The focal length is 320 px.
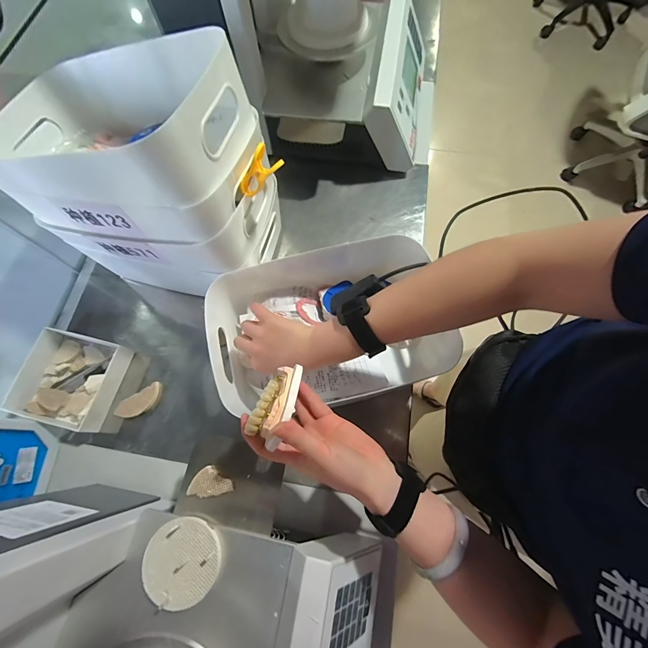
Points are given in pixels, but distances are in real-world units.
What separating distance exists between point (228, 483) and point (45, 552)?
6.12 inches

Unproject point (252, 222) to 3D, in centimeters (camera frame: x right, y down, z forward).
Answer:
(-9.8, -14.0, 44.9)

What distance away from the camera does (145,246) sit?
1.323ft

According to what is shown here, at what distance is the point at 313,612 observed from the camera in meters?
0.297

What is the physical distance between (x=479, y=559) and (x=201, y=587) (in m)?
0.274

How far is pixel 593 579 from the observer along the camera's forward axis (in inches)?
8.14

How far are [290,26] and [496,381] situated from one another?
2.093ft

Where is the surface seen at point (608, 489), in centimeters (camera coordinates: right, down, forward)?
(19.3, 11.2, 22.0)

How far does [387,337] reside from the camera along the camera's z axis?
34.0cm

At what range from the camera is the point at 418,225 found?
597 mm

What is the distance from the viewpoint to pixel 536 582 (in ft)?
0.961

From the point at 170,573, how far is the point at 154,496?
0.135 meters

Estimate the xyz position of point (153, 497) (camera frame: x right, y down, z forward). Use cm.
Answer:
(-23.0, 23.5, 43.6)

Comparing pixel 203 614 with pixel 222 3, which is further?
pixel 222 3

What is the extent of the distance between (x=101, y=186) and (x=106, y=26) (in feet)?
2.951

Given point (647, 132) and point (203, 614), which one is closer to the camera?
point (203, 614)

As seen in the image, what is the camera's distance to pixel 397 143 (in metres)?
0.568

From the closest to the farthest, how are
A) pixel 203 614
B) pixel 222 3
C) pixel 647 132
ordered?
pixel 203 614, pixel 222 3, pixel 647 132

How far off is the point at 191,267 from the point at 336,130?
332mm

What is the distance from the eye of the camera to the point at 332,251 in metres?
0.454

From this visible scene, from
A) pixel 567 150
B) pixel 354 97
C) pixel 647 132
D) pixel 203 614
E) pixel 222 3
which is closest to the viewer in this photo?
pixel 203 614

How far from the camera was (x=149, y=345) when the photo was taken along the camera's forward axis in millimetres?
532

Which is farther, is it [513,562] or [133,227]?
[133,227]
